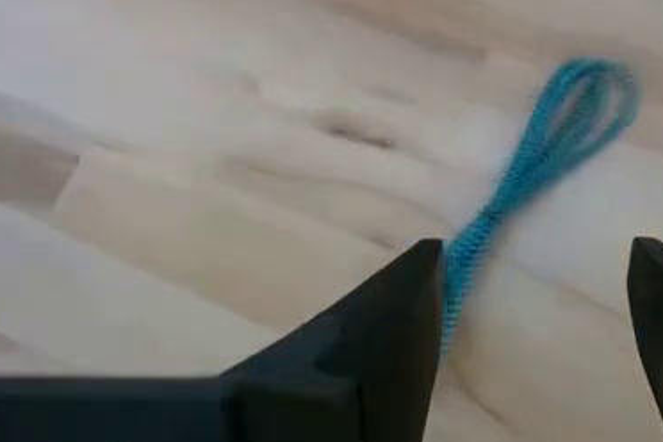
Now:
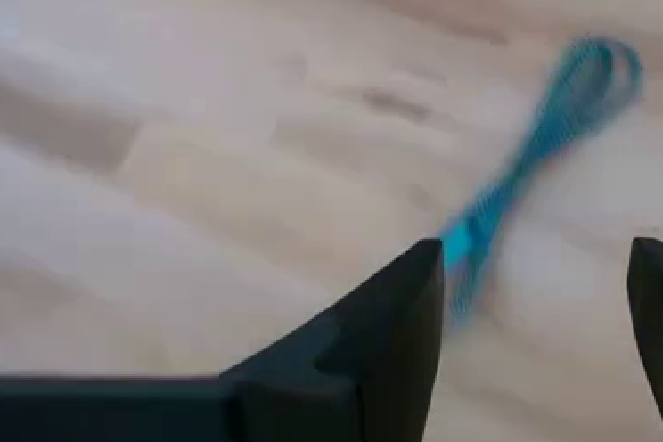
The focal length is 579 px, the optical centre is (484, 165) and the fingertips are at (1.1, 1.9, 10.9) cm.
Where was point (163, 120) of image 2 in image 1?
[100, 145]
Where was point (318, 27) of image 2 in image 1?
[274, 42]
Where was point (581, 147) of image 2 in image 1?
[567, 181]
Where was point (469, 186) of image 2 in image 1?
[441, 227]
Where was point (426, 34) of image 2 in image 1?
[395, 50]
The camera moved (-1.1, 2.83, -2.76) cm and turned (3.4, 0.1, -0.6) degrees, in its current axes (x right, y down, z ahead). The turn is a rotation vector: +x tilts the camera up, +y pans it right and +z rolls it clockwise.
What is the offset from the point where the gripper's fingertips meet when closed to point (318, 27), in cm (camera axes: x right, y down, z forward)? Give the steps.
Same point in image 1: (274, 42)
Lens distortion: small
With the camera's turn undone = (274, 42) rotated by (-3.4, -0.1, 0.6) degrees = (276, 75)
Parallax in y = 75 - 27 = 48 px
Pixels from centre = 75 - 165 = -90 px
Depth = (focal length * move down - pixels from centre * move ahead) / parallax = (579 * 2.83 - (-90) * (-2.76)) / 48 = (1638.57 - 248.4) / 48 = 1390.17 / 48 = 29.0 cm
Right of the camera = (x - centre x) * depth / focal length = (318 - 484) * 29.0 / 579 = -8.3 cm
Down from the camera = (y - centre y) * depth / focal length = (27 - 165) * 29.0 / 579 = -6.9 cm
From the fingertips = (right, down, depth) - fingertips = (-8.3, -6.9, 29.0) - (1.1, 1.9, 10.9) = (-9.4, -8.8, 18.1) cm
Would the fingertips close on that exact spot? no
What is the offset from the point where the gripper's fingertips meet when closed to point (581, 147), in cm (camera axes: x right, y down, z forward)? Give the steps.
Same point in image 1: (567, 181)
Lens distortion: small
With the camera's turn undone = (567, 181) rotated by (-3.4, -0.1, 0.6) degrees = (566, 216)
Parallax in y = 216 - 147 = 69 px
Pixels from centre = 216 - 165 = 51 px
Depth = (focal length * move down - pixels from centre * move ahead) / parallax = (579 * 2.83 - 51 * (-2.76)) / 69 = (1638.57 - (-140.76)) / 69 = 1779.33 / 69 = 25.8 cm
Right of the camera = (x - centre x) * depth / focal length = (581 - 484) * 25.8 / 579 = 4.3 cm
Down from the camera = (y - centre y) * depth / focal length = (147 - 165) * 25.8 / 579 = -0.8 cm
From the fingertips = (right, down, depth) - fingertips = (4.3, -0.8, 25.8) - (1.1, 1.9, 10.9) = (3.2, -2.7, 14.9) cm
Would the fingertips close on that exact spot? no
